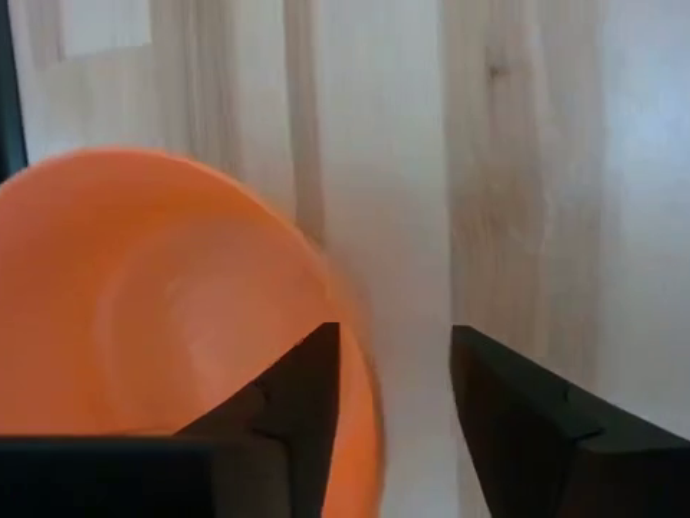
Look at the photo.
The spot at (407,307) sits 0.132 metres from the camera.
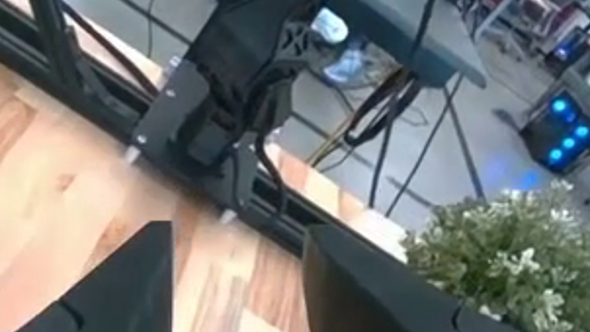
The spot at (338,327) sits 0.091 metres from the camera.
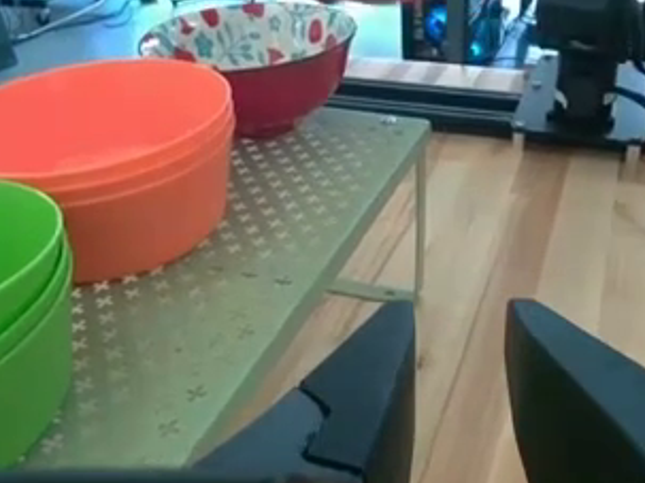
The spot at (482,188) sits 0.596 metres from the camera.
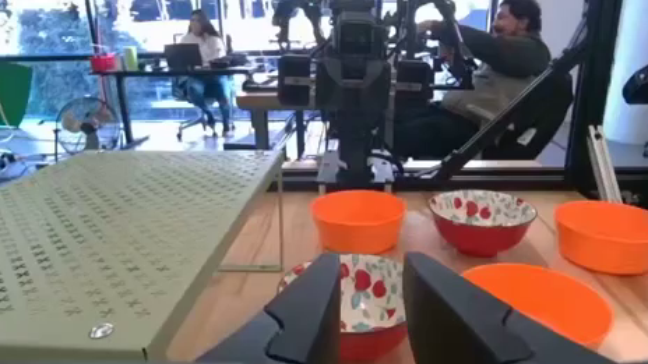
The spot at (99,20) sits 4.162 metres from the camera.
